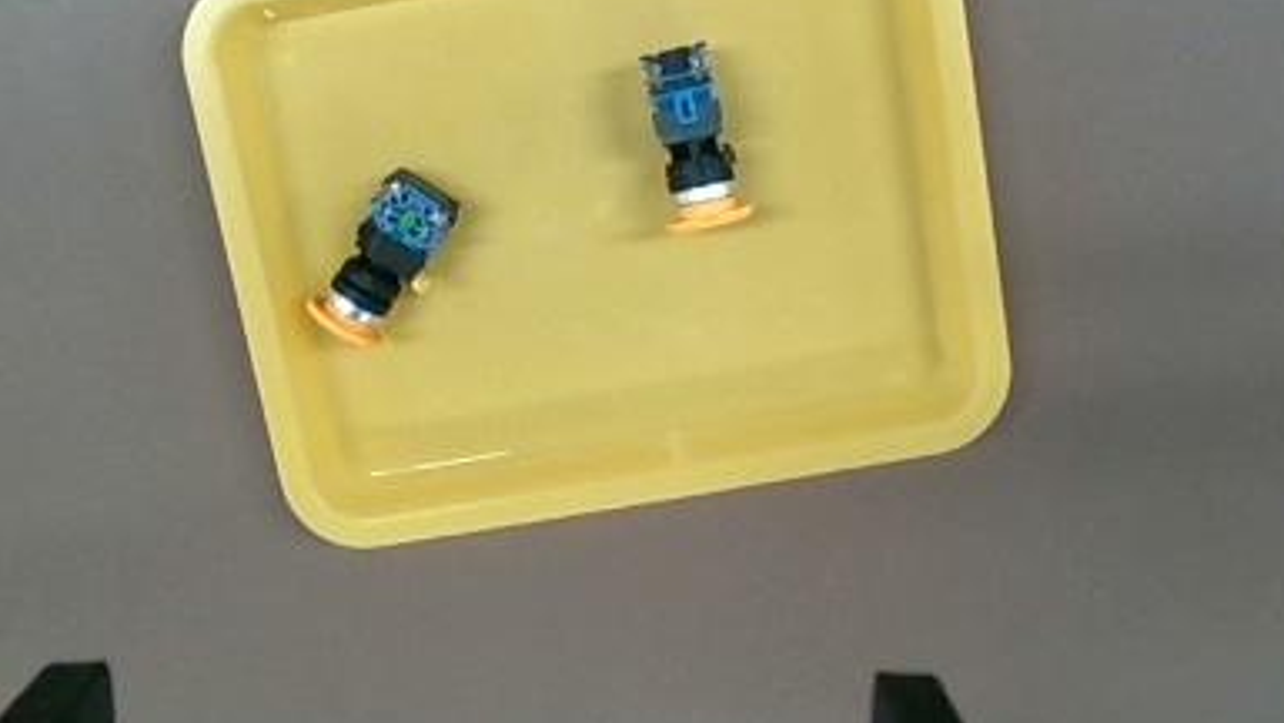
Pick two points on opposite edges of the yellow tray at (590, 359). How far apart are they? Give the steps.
Physical size ~ 33.3 cm
Edges: (231, 269), (979, 140)
Apparent size = sqrt((979 - 231)**2 + (269 - 140)**2) = 759 px
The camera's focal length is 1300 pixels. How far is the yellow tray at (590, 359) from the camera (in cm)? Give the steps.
Depth = focal length * physical size / apparent size = 1300 * 33.3 / 759 = 57.0 cm
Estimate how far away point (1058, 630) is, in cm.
62.0
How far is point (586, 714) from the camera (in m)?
0.634
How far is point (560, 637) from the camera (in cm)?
62.8
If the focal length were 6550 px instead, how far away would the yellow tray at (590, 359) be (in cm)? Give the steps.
Depth = focal length * physical size / apparent size = 6550 * 33.3 / 759 = 287.4 cm
